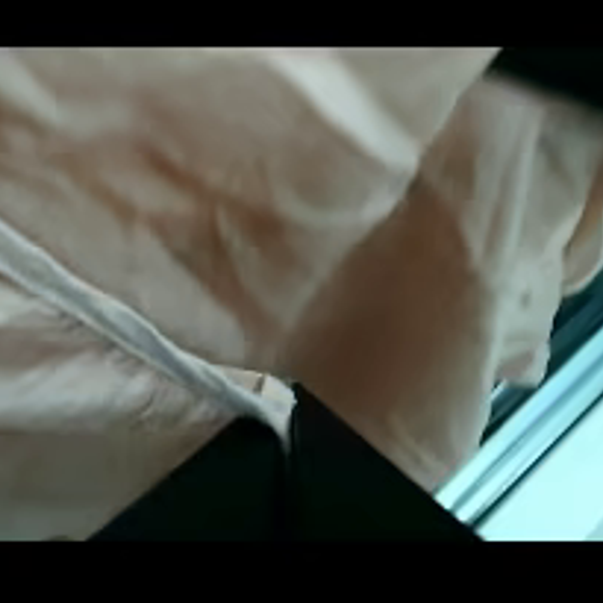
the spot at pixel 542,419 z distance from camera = 53.8 centimeters
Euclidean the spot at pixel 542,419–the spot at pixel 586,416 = 3.4 centimeters
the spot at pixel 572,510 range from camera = 51.6 centimeters
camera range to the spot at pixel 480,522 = 50.8 centimeters
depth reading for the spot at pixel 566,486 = 52.2 centimeters
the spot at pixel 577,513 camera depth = 51.5 centimeters
